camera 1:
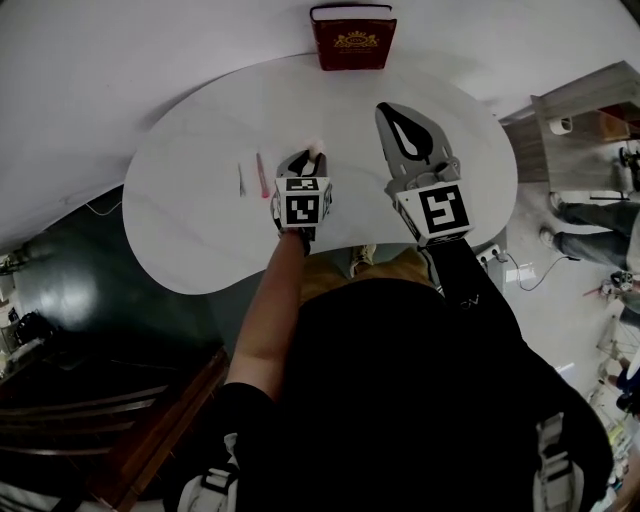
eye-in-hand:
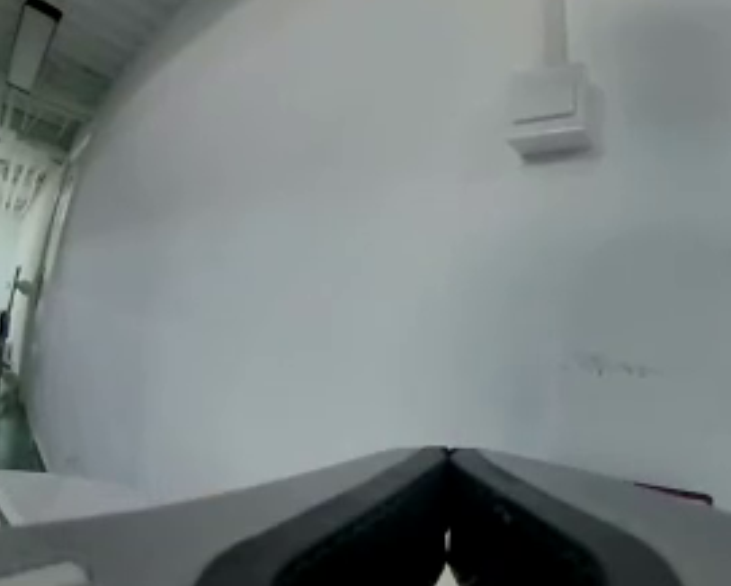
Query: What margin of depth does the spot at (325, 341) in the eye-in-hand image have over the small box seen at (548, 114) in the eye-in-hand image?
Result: 22.9 cm
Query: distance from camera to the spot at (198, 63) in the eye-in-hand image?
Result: 126.9 cm
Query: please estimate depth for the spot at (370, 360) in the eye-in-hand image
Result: 51.9 cm
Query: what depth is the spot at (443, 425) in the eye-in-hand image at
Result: 43.4 cm
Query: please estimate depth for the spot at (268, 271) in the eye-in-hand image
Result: 70.5 cm
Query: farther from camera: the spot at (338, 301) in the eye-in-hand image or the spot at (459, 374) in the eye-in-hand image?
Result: the spot at (338, 301) in the eye-in-hand image
